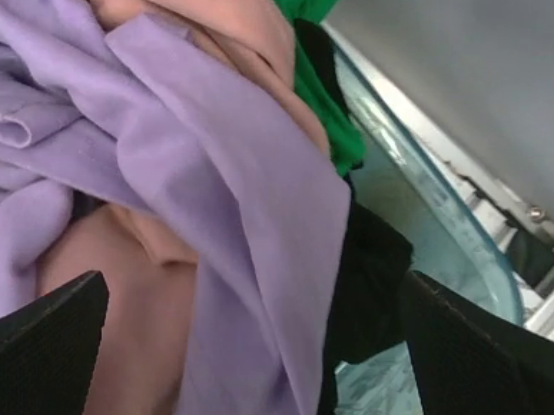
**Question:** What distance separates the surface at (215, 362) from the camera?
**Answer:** It's 15.4 cm away.

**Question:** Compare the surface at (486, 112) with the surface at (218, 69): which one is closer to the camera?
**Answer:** Going with the surface at (218, 69).

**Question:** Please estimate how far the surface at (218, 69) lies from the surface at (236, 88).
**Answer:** My estimate is 0.7 cm.

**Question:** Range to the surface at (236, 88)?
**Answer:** Depth: 15.9 cm.

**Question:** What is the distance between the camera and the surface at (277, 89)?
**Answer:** The depth is 17.4 cm.

